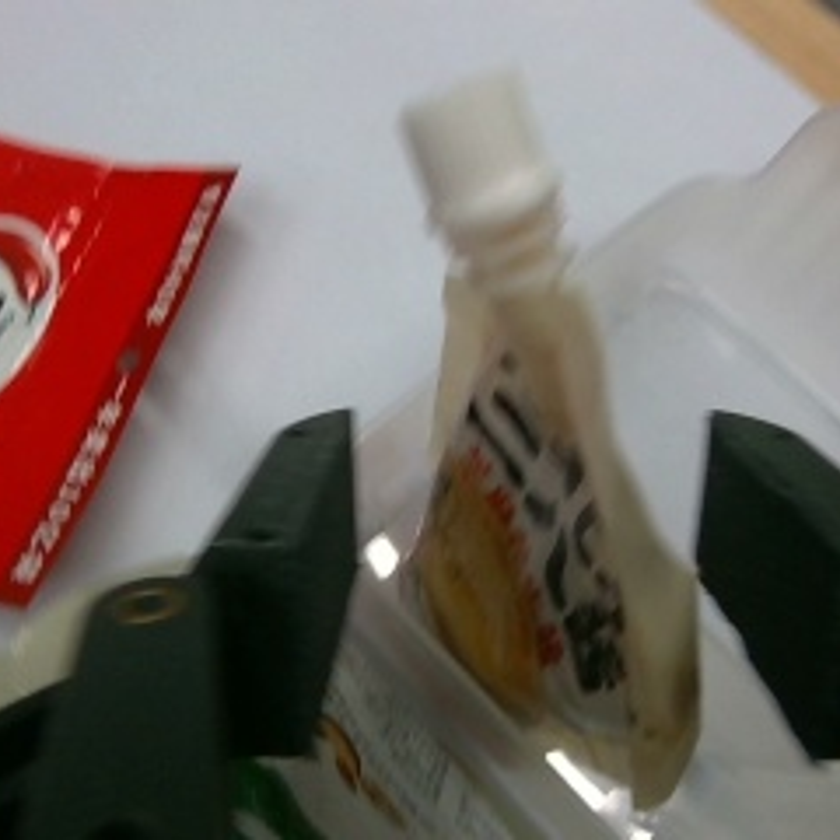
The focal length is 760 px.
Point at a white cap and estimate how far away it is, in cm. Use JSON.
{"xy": [484, 169], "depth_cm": 9.6}
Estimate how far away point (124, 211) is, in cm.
26.2
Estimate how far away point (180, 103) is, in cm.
29.8
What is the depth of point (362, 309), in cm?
27.2
